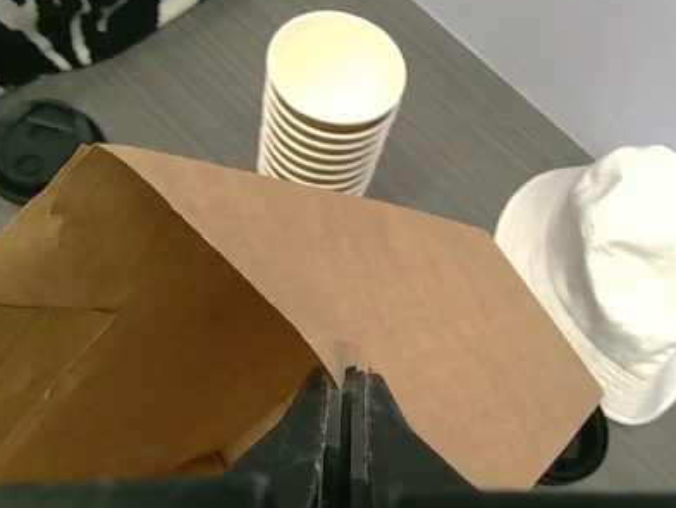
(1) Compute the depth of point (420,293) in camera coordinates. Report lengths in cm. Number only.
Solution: 20
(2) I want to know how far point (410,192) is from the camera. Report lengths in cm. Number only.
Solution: 66
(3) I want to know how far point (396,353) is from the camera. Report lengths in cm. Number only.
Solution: 17
